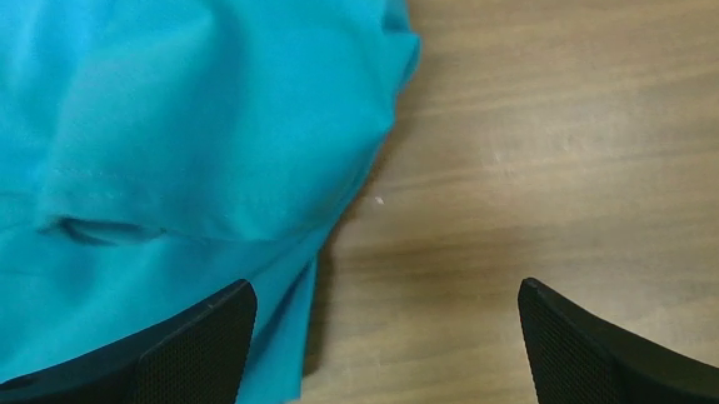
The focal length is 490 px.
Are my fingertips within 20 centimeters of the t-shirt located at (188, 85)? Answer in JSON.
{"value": true}
